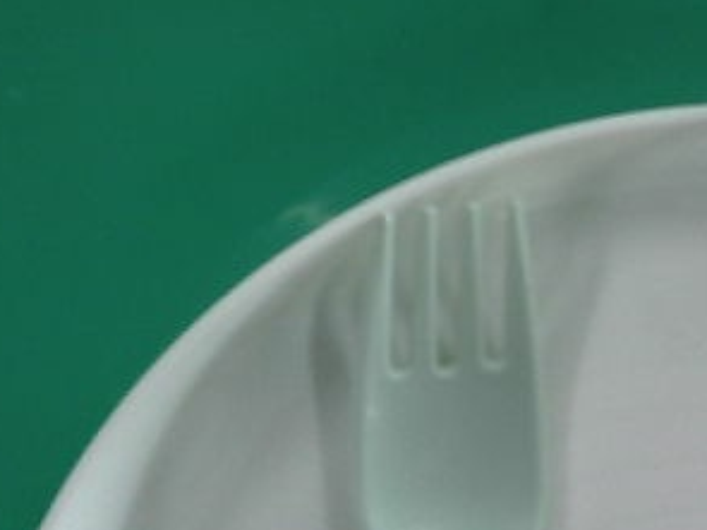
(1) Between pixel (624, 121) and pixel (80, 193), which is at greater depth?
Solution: pixel (80, 193)
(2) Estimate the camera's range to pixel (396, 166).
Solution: about 14.9 centimeters
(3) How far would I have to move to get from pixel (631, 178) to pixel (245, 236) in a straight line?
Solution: about 5.2 centimeters
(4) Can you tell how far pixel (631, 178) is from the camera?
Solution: about 13.8 centimeters
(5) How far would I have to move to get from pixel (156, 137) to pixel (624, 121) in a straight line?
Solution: about 6.2 centimeters
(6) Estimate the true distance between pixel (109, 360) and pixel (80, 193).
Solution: about 2.4 centimeters
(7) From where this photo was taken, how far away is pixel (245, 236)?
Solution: about 15.3 centimeters
